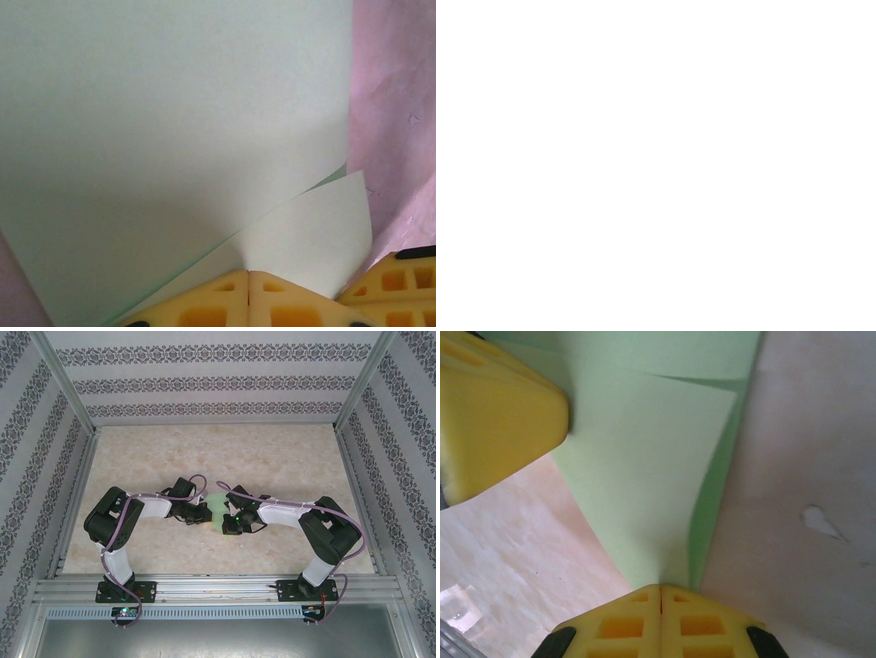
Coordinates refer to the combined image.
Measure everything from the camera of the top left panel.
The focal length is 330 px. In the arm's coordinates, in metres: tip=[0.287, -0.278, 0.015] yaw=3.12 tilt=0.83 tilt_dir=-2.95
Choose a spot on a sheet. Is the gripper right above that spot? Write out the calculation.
Sheet: at (317, 233)
Going straight down, the gripper lands at: (243, 285)
Offset right in the image ≈ 0.036 m
Offset up in the image ≈ 0.005 m
Image right, in the arm's axes = (cos(yaw), sin(yaw)) = (cos(3.12), sin(3.12)) = (-1.000, 0.022)
Image up, in the arm's axes = (-sin(yaw), cos(yaw)) = (-0.022, -1.000)
Move = offset right * image right + offset up * image up = 0.036 * (-1.000, 0.022) + 0.005 * (-0.022, -1.000) = (-0.036, -0.004) m
New position = tip + move = (0.287, -0.278) + (-0.036, -0.004) = (0.251, -0.282) m
Length of the move = sqrt((-0.036)^2 + (-0.004)^2) = 0.036 m
Lined up (within 0.02 m)? 0.036 >= 0.02, so no
